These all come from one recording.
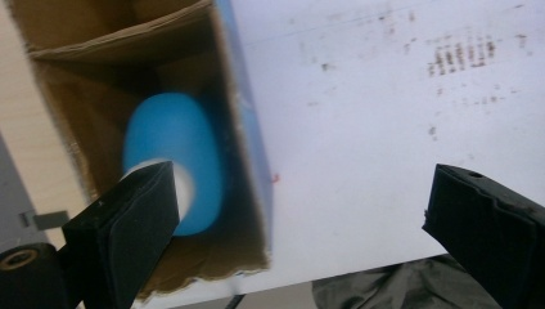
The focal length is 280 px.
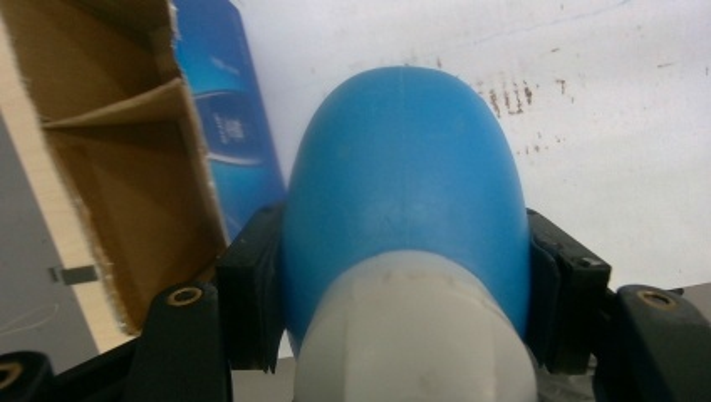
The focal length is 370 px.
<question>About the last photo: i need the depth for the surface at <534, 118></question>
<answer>36.6 centimetres.</answer>
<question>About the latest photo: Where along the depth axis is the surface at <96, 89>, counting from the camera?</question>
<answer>27.7 centimetres.</answer>
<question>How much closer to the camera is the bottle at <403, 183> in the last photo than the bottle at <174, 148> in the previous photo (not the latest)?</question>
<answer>7.6 centimetres.</answer>
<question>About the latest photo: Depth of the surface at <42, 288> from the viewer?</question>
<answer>114.1 centimetres.</answer>
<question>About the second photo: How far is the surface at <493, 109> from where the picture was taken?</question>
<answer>36.6 centimetres.</answer>
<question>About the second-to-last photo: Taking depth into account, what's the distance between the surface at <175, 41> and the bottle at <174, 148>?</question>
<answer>8.4 centimetres.</answer>
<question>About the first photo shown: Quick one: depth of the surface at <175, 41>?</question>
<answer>18.9 centimetres.</answer>
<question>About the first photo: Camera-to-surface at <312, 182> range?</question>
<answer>33.0 centimetres.</answer>
